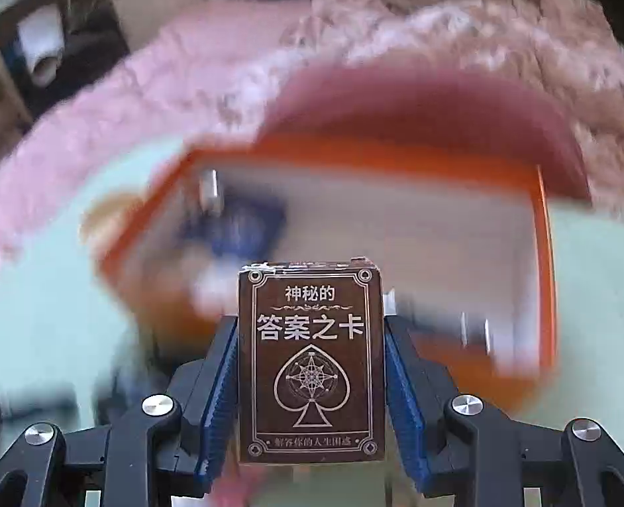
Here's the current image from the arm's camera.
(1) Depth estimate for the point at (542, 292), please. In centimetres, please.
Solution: The point at (542, 292) sits about 17.8 centimetres away.
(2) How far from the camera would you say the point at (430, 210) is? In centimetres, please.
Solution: 26.5 centimetres.
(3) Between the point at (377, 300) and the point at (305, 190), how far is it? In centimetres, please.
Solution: It comes to 18.6 centimetres.
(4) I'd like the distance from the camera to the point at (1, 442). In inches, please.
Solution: About 6.7 inches.
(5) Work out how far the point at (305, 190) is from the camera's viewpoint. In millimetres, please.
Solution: Roughly 290 millimetres from the viewpoint.
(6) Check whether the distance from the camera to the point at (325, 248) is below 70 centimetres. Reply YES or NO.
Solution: YES
